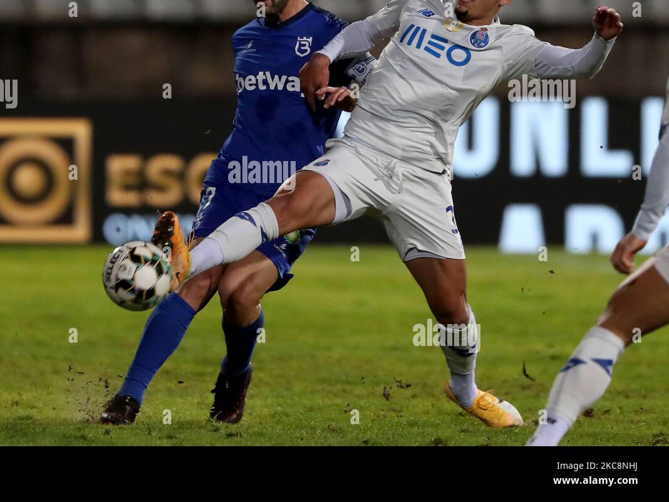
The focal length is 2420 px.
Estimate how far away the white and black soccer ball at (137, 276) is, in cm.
799.6
